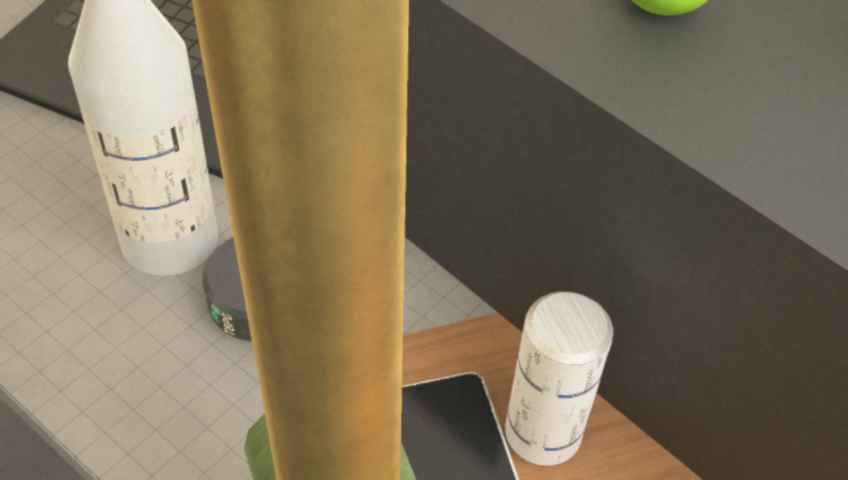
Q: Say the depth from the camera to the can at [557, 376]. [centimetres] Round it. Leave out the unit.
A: 64
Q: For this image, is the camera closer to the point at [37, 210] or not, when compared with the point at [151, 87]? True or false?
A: false
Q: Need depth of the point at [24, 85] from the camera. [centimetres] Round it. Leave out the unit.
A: 93
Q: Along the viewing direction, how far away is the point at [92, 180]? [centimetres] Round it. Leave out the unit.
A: 88
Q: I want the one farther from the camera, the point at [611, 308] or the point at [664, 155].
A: point at [611, 308]
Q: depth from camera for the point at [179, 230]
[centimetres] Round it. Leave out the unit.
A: 79
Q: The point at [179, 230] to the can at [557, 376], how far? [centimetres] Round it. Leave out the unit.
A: 31
